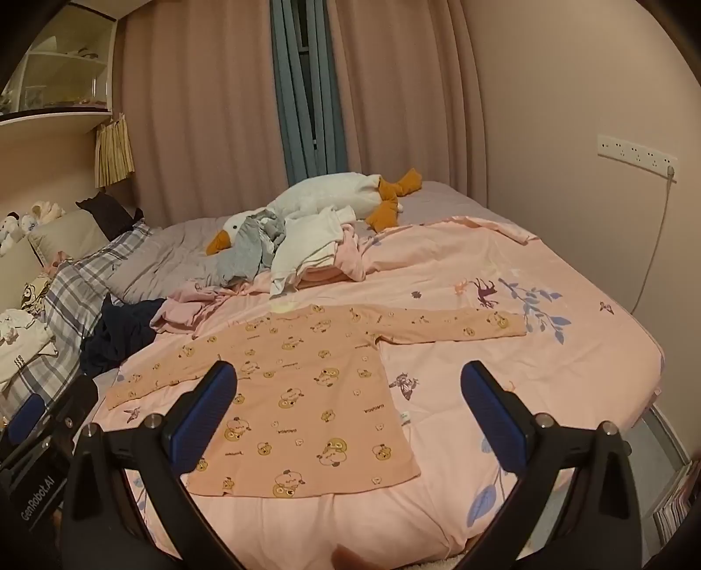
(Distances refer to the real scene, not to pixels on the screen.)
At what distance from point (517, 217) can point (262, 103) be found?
1.62 metres

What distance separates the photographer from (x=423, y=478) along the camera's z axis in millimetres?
286

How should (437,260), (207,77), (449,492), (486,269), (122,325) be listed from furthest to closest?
(207,77) > (437,260) > (486,269) > (122,325) > (449,492)

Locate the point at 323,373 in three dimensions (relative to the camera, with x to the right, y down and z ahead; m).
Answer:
(-0.053, 0.164, 0.486)

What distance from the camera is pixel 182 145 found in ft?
3.94

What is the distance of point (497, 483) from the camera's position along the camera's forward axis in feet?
0.82

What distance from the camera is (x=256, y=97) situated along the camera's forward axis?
3.817ft

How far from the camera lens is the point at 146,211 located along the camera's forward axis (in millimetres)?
1290

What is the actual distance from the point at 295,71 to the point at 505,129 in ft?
4.08

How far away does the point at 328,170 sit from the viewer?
1.39 metres

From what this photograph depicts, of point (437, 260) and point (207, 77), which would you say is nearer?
point (437, 260)

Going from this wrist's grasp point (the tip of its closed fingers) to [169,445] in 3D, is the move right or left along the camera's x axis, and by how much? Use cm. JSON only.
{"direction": "left", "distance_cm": 5.6}

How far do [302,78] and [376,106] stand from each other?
447 millimetres

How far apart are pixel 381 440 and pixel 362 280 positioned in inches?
18.31

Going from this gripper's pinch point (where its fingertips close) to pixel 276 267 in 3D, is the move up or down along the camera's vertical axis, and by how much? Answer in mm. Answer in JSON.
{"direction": "up", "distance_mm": 91}

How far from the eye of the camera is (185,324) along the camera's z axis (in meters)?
0.63

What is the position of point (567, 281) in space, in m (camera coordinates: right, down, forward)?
(0.641, -0.015, 0.609)

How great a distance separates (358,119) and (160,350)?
55.89 inches

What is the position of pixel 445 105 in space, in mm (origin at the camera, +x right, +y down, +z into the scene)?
(568, -1090, 1287)

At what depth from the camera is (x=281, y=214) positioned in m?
1.03

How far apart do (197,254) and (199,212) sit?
0.61m

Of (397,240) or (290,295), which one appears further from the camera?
(397,240)

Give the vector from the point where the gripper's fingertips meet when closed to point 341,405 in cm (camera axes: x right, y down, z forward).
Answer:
(-1.8, 16.0, 28.3)

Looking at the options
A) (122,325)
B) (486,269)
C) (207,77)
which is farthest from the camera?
(207,77)

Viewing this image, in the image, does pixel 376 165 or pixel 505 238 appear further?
pixel 376 165

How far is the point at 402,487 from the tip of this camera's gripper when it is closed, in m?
0.28

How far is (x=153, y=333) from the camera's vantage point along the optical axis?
2.048 feet
